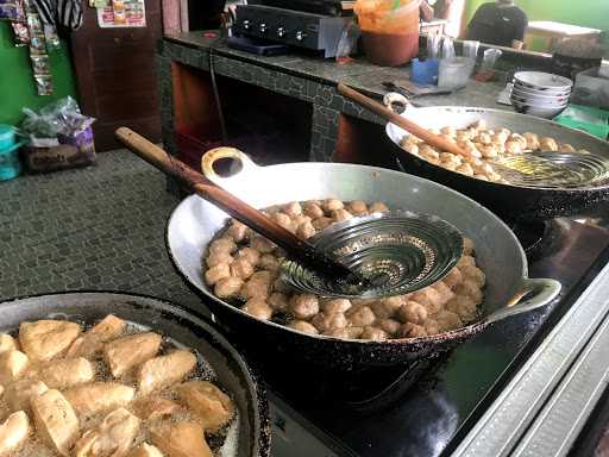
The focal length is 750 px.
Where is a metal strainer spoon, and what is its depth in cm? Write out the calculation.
Pixel: (336, 246)
Edges: (117, 137), (443, 275)
Span in pixels = √((443 − 117)² + (275 − 137)²) = 354 px
True span ≈ 48.3 cm
Distance = focal length × true span ÷ span in pixels = 750 × 48.3 ÷ 354 = 102.3 cm
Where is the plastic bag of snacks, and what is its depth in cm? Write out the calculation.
Pixel: (57, 137)
Edges: (22, 150), (94, 120)
Span in pixels = √((94 − 22)² + (150 − 120)²) = 78 px
True span ≈ 32.8 cm
Distance = focal length × true span ÷ span in pixels = 750 × 32.8 ÷ 78 = 315.4 cm
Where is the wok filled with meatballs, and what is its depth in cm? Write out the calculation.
Pixel: (345, 321)
Edges: (167, 243), (556, 293)
Span in pixels = √((556 − 167)² + (293 − 243)²) = 392 px
True span ≈ 53.8 cm
Distance = focal length × true span ÷ span in pixels = 750 × 53.8 ÷ 392 = 102.9 cm
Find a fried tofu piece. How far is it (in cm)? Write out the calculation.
Pixel: (99, 398)
Edges: (68, 400), (135, 393)
Span in pixels = √((135 − 68)² + (400 − 393)²) = 67 px
True span ≈ 7.6 cm
Distance = focal length × true span ÷ span in pixels = 750 × 7.6 ÷ 67 = 85.1 cm
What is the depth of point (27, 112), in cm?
311.9
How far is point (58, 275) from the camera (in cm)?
230.6
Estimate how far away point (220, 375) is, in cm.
88.4
